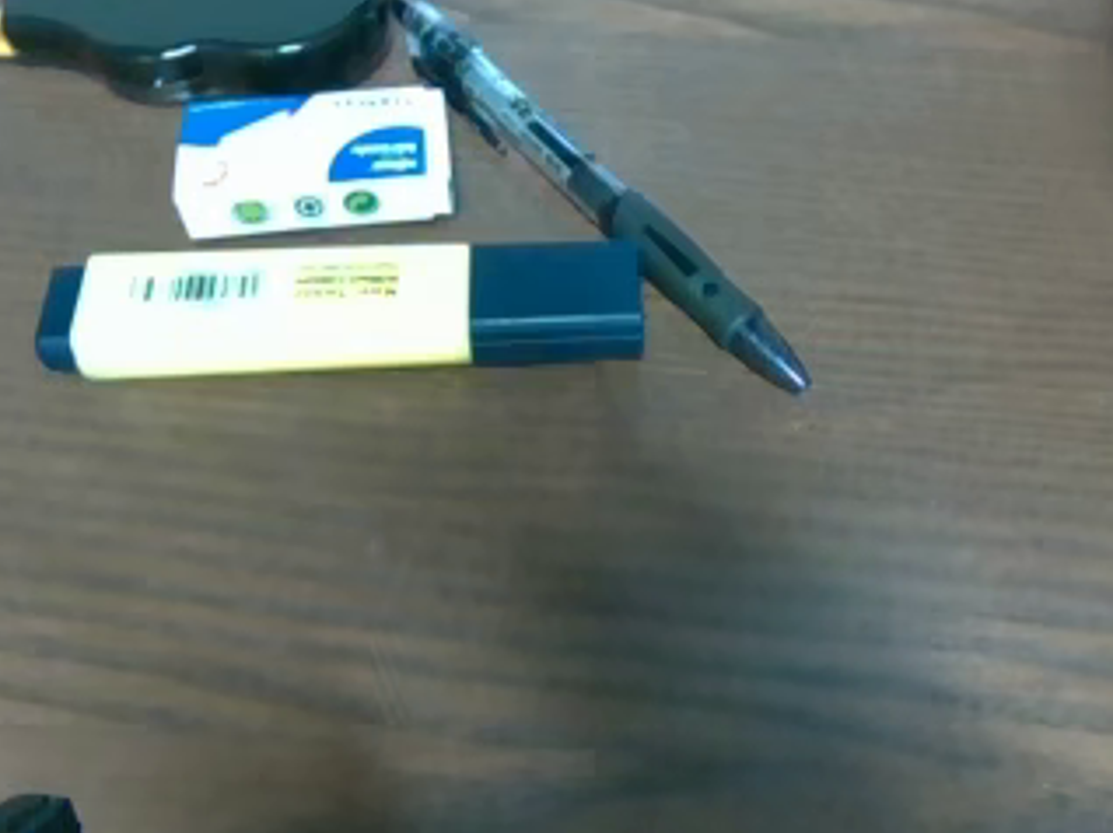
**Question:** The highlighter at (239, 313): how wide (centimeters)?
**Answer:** 2.5 centimeters

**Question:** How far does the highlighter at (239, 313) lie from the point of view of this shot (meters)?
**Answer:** 0.215 meters

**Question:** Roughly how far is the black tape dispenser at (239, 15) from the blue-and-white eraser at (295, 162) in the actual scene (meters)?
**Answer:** 0.047 meters

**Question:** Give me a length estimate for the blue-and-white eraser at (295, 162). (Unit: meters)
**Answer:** 0.056 meters

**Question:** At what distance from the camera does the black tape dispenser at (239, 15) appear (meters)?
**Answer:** 0.253 meters

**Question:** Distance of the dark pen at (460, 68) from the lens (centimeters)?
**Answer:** 25.9 centimeters

